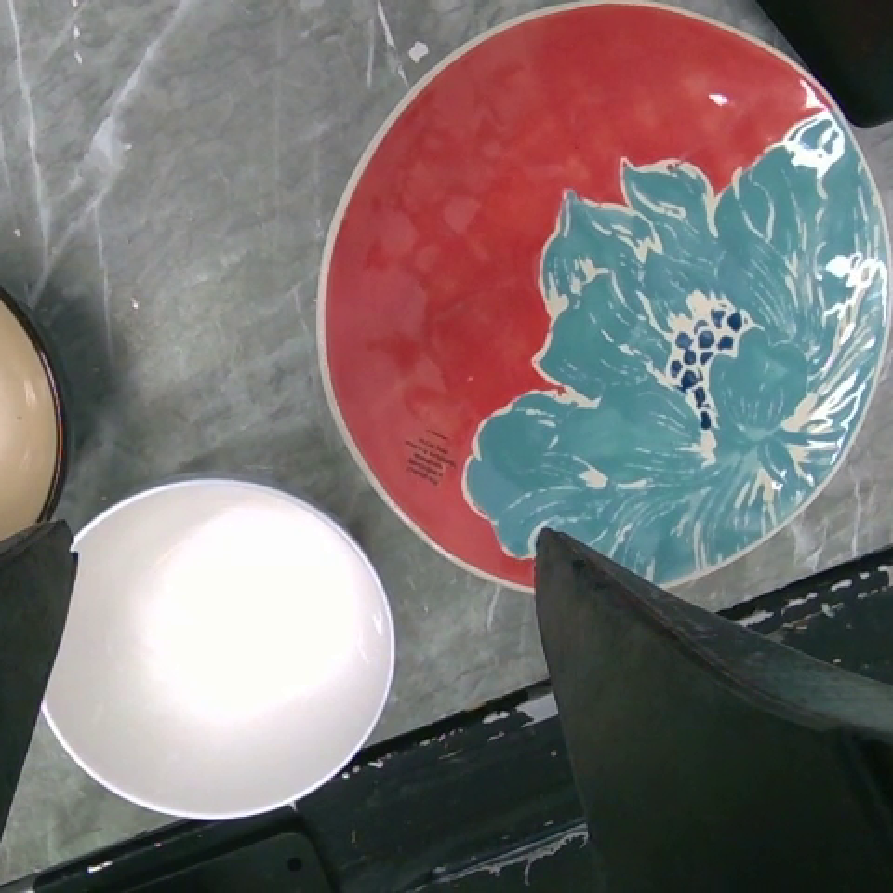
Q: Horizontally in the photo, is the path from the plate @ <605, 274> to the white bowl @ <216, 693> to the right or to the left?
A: Left
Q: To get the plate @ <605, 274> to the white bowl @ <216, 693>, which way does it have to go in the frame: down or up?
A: Down
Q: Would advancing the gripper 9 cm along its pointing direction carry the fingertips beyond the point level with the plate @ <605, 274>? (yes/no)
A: No
